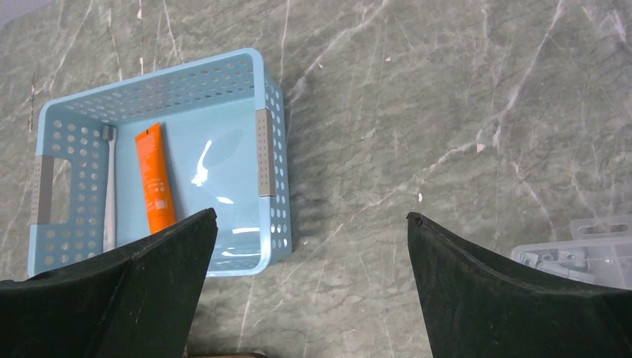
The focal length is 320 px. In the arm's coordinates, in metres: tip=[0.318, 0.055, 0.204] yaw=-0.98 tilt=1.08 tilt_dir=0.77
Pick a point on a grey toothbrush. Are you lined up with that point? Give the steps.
Grey toothbrush: pixel (108, 130)
Where the gripper would land if lowered straight down: (377, 228)
Gap right in the image ≈ -0.358 m
Gap up in the image ≈ 0.133 m
Image right, in the arm's axes = (cos(yaw), sin(yaw)) = (cos(-0.98), sin(-0.98)) = (0.557, -0.830)
Image up, in the arm's axes = (-sin(yaw), cos(yaw)) = (0.830, 0.557)
Move = gap right × image right + gap up × image up = -0.358 × (0.557, -0.830) + 0.133 × (0.830, 0.557) = (-0.089, 0.371) m
New position = tip + move = (0.318, 0.055) + (-0.089, 0.371) = (0.229, 0.426) m
Distance to move = √((-0.089)² + 0.371²) = 0.382 m
Lined up (within 0.02 m)? 0.382 ≥ 0.02, so no
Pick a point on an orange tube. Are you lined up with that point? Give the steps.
Orange tube: pixel (159, 201)
Where the gripper would land if lowered straight down: (377, 228)
Gap right in the image ≈ -0.251 m
Gap up in the image ≈ 0.032 m
Image right, in the arm's axes = (cos(yaw), sin(yaw)) = (cos(-0.98), sin(-0.98)) = (0.557, -0.830)
Image up, in the arm's axes = (-sin(yaw), cos(yaw)) = (0.830, 0.557)
Move = gap right × image right + gap up × image up = -0.251 × (0.557, -0.830) + 0.032 × (0.830, 0.557) = (-0.113, 0.226) m
New position = tip + move = (0.318, 0.055) + (-0.113, 0.226) = (0.205, 0.281) m
Distance to move = √((-0.113)² + 0.226²) = 0.253 m
Lined up (within 0.02 m)? 0.253 ≥ 0.02, so no
